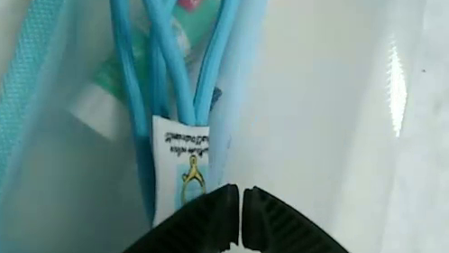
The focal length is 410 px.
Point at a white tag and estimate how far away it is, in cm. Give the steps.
Location: (179, 145)
Edges: (156, 170), (207, 170)
Size in the image = 207 - 156 = 51 px
True size ≈ 1.6 cm
Depth = focal length × true size / size in the image = 410 × 1.6 / 51 = 12.9 cm
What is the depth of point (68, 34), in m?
0.155
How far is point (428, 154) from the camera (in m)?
0.182
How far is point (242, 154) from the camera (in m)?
0.166
